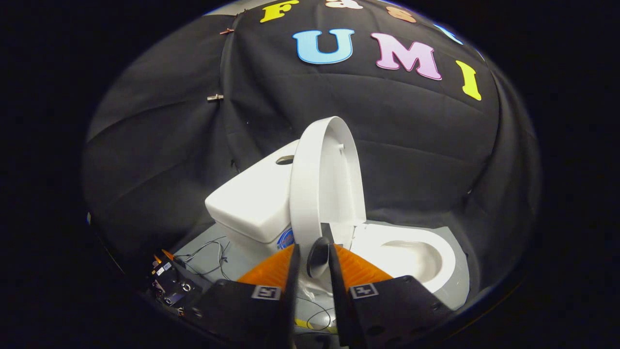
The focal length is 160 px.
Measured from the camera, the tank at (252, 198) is 199 millimeters away.
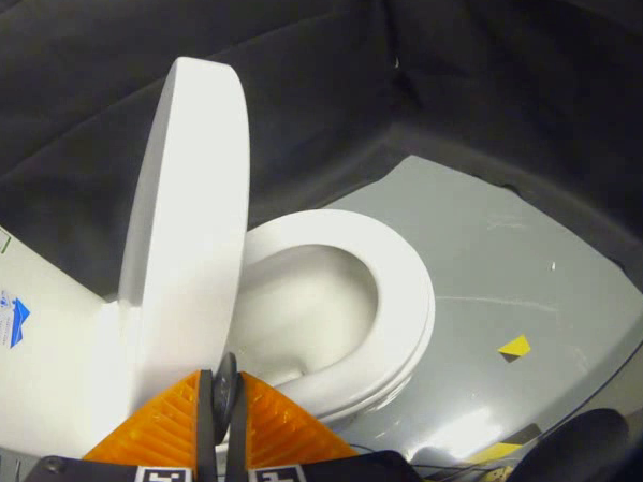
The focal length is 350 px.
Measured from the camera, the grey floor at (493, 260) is 771 millimeters away.
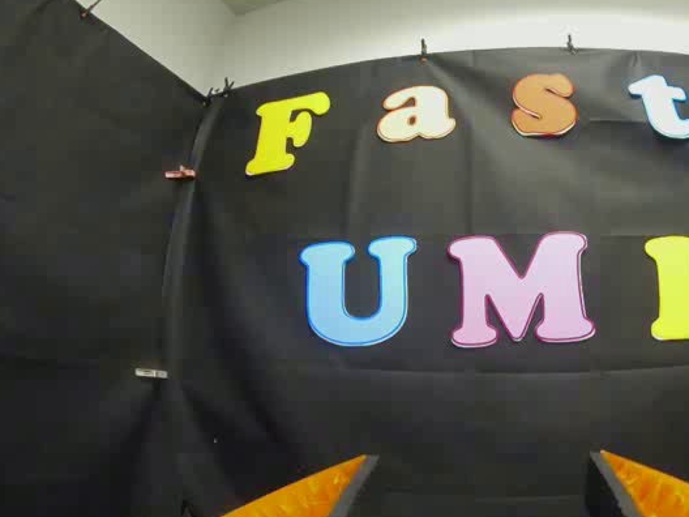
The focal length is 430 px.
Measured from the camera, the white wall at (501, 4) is 1623 millimeters away.
